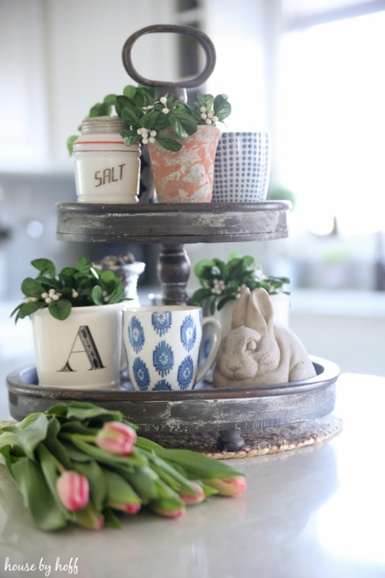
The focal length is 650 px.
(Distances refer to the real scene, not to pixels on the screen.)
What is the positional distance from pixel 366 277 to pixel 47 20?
1886 mm

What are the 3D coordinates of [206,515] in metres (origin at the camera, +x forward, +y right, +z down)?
(0.62, 0.01, 0.22)

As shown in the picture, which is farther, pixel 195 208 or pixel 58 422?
pixel 195 208

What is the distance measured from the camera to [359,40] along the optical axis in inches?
109

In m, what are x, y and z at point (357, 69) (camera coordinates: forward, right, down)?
(2.81, 0.71, -0.95)

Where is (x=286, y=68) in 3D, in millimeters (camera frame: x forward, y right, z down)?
(2979, 431, -1009)

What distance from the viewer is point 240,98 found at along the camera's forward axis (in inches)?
109

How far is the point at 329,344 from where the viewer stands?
2434mm

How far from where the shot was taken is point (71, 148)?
1053 millimetres

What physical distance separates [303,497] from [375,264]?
221 cm

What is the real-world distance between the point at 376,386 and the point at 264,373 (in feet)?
1.46

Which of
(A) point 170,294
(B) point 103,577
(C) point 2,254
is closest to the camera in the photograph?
(B) point 103,577

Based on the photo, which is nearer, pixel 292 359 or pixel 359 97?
pixel 292 359

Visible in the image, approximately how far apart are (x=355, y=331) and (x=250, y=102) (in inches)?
44.2

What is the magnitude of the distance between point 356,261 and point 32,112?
161 cm

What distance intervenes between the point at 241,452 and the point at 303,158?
2361 mm

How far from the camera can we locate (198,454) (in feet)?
2.12

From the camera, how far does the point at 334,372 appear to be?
3.06ft

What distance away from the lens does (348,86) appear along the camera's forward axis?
284cm

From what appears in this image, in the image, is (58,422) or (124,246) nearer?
(58,422)

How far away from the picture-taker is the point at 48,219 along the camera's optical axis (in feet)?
11.3

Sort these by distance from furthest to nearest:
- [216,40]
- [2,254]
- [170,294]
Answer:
[2,254] → [216,40] → [170,294]

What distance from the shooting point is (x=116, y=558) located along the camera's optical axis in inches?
21.1
